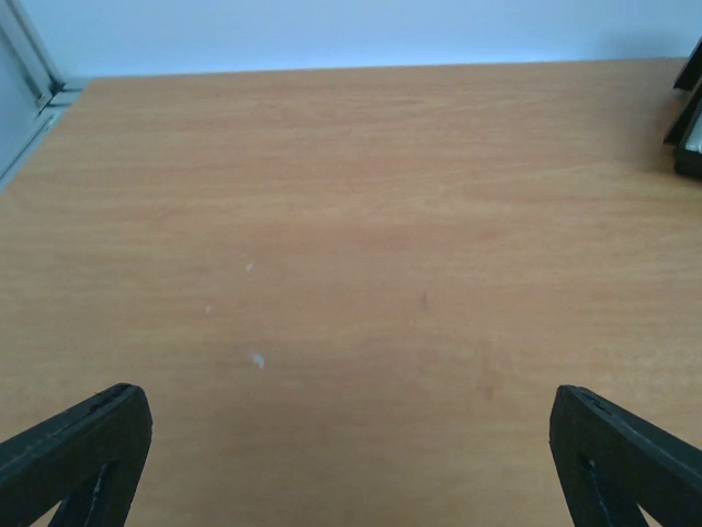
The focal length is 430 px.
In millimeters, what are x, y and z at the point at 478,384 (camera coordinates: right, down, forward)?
(61, 58, 199)

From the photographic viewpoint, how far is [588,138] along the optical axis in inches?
12.80

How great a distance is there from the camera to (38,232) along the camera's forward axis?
0.906 feet

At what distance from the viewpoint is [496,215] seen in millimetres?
272

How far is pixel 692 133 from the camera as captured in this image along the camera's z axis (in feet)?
0.854

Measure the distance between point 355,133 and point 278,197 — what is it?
0.092 m

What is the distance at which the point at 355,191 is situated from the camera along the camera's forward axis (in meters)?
0.292

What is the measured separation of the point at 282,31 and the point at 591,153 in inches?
11.82

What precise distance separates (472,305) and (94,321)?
0.202m

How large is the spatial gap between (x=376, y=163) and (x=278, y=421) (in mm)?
195

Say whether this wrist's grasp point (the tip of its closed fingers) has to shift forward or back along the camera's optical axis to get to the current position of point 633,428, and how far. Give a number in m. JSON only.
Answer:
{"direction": "back", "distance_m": 0.022}

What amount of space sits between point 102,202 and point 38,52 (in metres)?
0.253

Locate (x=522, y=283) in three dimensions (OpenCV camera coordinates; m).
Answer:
(0.097, 0.013, 0.236)

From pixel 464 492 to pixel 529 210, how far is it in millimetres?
178

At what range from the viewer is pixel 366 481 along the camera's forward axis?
0.173 meters

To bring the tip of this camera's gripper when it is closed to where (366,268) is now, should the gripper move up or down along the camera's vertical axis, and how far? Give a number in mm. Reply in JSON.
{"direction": "up", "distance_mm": 29}

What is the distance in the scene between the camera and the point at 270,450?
0.182m

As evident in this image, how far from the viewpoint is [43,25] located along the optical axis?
410mm

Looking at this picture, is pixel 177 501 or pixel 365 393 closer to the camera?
pixel 177 501

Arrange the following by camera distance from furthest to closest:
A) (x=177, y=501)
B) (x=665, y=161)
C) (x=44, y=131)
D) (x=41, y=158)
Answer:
1. (x=44, y=131)
2. (x=41, y=158)
3. (x=665, y=161)
4. (x=177, y=501)

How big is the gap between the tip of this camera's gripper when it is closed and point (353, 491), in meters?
0.096

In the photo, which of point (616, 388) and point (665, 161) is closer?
point (616, 388)

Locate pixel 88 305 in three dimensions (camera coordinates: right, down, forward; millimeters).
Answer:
(-143, 25, 236)

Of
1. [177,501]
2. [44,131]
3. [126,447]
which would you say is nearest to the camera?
[126,447]

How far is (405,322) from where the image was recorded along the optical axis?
0.222 meters

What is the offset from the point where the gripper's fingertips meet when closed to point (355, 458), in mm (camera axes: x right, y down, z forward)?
(3, 49, 84)

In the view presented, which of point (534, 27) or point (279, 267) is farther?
point (534, 27)
